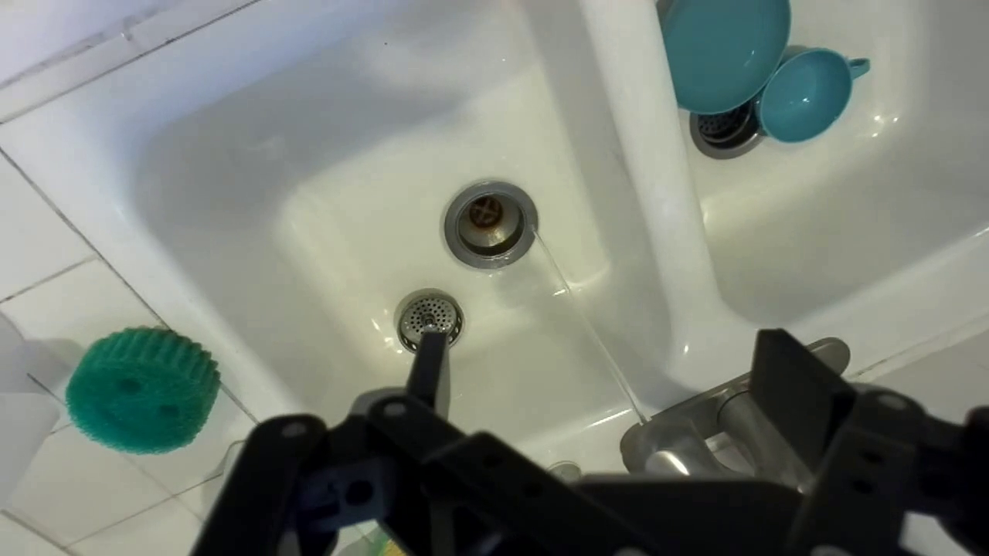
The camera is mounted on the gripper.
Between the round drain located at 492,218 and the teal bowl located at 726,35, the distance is 314 millimeters.
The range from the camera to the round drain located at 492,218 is 680 millimeters.
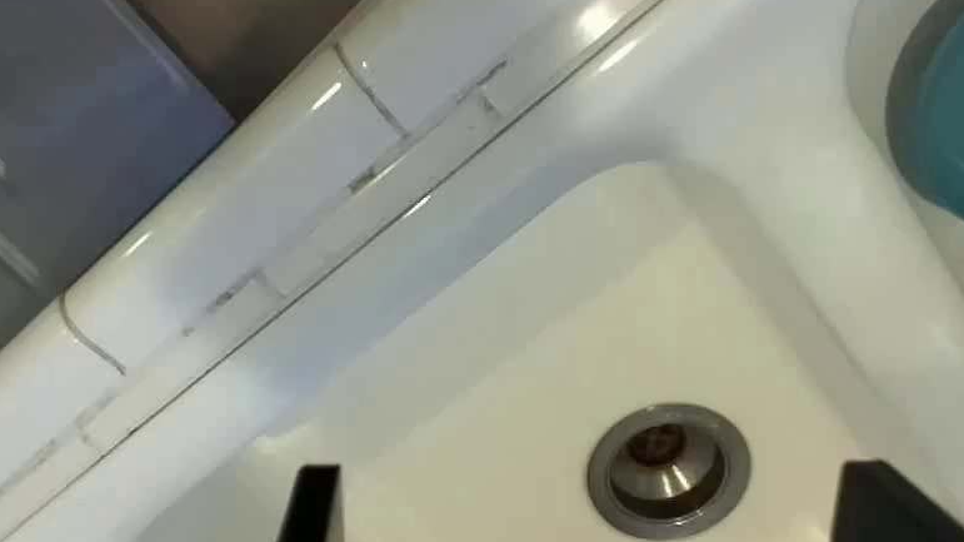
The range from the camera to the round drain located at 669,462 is 651 millimeters.
